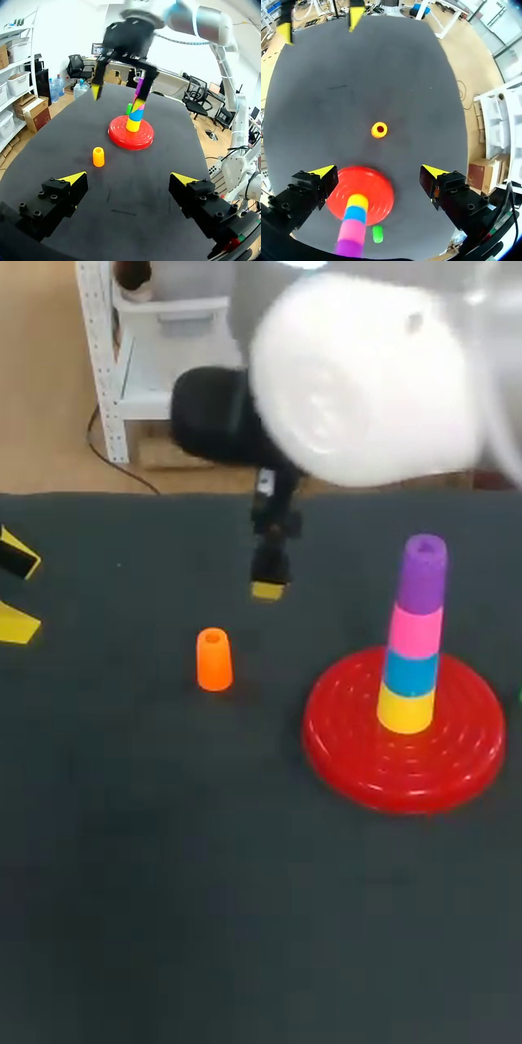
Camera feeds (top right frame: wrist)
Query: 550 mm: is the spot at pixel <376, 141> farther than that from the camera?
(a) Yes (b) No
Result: b
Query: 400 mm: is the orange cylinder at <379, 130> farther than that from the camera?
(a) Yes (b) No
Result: b
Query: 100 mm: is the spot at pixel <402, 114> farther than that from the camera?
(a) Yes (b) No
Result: a
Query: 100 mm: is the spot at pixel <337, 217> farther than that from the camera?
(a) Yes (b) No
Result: a
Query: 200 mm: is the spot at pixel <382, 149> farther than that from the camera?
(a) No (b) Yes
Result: b
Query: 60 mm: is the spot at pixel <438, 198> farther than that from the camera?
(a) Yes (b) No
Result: a
